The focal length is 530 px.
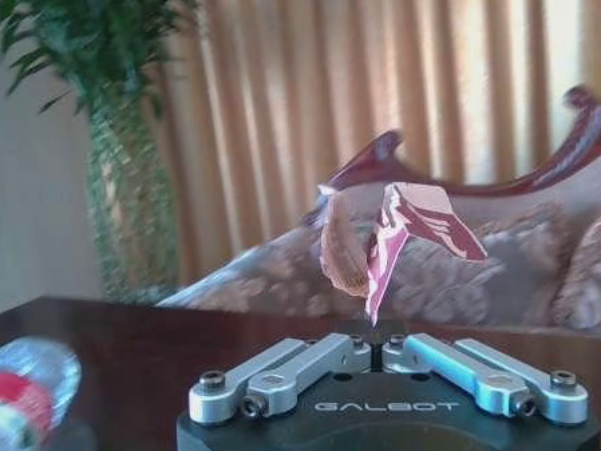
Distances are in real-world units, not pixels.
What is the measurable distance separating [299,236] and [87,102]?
2.973 feet

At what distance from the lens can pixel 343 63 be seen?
2227 millimetres

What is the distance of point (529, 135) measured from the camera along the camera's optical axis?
1.939 m

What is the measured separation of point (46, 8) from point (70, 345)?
160.4 cm

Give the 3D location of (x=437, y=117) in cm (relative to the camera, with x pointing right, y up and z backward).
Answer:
(56.0, 44.5, -209.4)

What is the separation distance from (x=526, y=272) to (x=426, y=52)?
1120mm

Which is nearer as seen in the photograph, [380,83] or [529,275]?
[529,275]

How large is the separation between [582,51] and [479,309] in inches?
43.55

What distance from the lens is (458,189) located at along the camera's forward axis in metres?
1.578

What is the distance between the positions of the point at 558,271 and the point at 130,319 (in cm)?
108.2

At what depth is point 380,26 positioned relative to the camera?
2.101m

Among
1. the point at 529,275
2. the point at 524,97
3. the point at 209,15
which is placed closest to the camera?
the point at 529,275

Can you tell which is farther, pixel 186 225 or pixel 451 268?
pixel 186 225

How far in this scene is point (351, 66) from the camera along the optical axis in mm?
2216

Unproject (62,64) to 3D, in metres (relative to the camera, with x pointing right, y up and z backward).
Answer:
(-0.844, 0.574, -1.912)

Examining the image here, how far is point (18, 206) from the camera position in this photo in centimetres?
253.3

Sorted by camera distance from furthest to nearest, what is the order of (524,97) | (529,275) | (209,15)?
(209,15)
(524,97)
(529,275)

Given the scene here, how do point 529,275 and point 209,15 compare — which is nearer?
point 529,275

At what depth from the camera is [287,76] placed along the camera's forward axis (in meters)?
2.365

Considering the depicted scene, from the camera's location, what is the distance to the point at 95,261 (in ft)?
9.383

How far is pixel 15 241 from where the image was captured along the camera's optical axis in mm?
2521

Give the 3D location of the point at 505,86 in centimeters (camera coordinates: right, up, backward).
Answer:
(78.5, 53.5, -193.2)

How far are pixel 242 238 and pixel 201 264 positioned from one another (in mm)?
334
